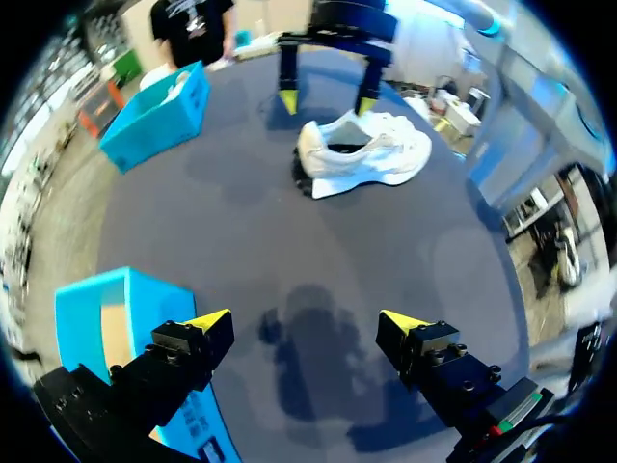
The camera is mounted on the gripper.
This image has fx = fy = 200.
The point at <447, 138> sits one thousand five hundred forty-five millimetres from the camera.
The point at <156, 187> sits three hundred seventy-eight millimetres from the camera.
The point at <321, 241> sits three hundred fourteen millimetres from the camera.
